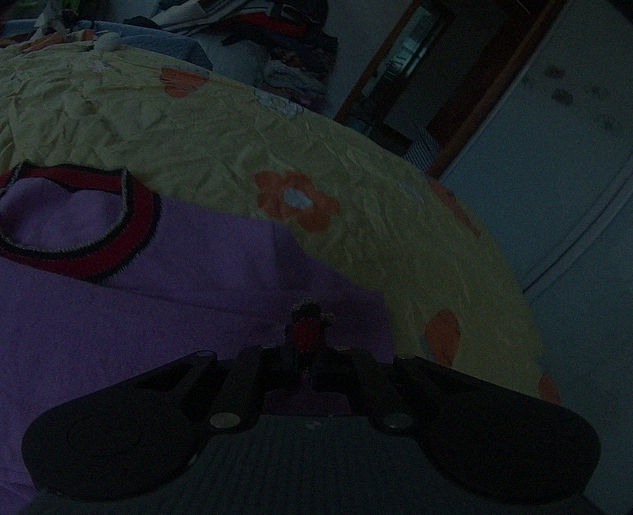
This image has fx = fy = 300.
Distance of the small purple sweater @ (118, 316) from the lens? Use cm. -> 13.5 cm
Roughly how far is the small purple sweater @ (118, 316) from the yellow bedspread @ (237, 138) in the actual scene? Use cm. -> 27.0 cm
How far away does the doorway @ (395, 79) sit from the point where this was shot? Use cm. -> 329.2 cm
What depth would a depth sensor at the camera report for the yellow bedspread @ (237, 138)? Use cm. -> 33.2 cm
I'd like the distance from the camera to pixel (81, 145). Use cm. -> 19.7 cm
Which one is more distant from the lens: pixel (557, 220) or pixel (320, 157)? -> Pixel (557, 220)
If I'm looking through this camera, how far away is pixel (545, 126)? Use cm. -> 75.4 cm
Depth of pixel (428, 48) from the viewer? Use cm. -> 278.2 cm
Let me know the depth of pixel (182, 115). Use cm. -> 31.5 cm
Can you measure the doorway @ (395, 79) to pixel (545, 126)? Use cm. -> 323.4 cm
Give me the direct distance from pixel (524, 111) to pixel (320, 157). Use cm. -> 109.9 cm
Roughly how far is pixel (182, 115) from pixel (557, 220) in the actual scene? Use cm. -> 99.3 cm
